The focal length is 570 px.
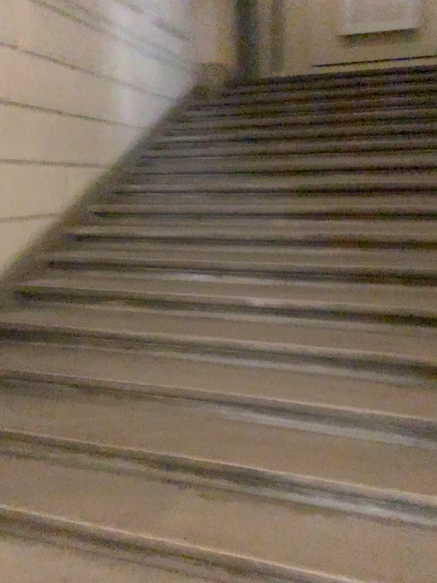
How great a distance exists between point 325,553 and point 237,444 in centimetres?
56

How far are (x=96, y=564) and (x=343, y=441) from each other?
1003mm

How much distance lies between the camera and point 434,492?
6.31 feet

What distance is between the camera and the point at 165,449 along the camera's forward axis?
2.27 m

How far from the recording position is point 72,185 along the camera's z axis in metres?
4.11

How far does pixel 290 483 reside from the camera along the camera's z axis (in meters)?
2.08

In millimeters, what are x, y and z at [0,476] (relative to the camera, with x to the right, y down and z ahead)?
(-873, 739, 2297)

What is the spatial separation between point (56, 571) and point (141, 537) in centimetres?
32

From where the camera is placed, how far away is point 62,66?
155 inches

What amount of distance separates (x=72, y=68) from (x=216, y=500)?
3229 mm

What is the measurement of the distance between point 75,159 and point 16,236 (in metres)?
0.88

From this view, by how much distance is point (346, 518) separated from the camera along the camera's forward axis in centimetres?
199

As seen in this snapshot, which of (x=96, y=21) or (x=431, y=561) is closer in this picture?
(x=431, y=561)

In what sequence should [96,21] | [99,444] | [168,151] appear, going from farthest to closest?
[168,151] > [96,21] > [99,444]

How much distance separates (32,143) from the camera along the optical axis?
12.0 feet

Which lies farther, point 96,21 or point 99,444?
point 96,21

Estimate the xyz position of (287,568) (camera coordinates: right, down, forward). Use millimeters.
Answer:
(214, 855, 1768)

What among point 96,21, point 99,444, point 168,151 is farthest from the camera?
point 168,151

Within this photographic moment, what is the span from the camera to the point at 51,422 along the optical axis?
2478 millimetres

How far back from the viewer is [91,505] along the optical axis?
2.11 m

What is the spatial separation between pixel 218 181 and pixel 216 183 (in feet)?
0.15

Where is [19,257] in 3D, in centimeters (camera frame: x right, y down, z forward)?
(-124, -21, 354)

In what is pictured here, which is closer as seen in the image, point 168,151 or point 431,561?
point 431,561
